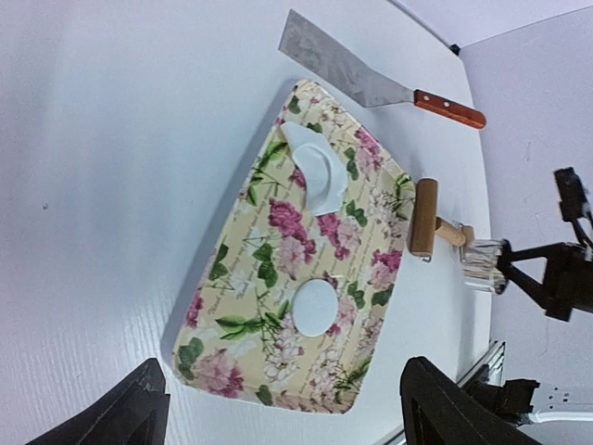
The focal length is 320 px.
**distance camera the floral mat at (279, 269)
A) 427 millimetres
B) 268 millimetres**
B)

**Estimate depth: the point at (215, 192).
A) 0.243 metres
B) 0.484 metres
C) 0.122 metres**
A)

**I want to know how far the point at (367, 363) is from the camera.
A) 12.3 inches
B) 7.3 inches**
A)

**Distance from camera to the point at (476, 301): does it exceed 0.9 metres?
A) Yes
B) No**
B)

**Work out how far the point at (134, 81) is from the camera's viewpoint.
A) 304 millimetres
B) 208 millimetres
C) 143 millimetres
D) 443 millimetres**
B)

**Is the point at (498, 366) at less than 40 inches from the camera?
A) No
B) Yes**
B)

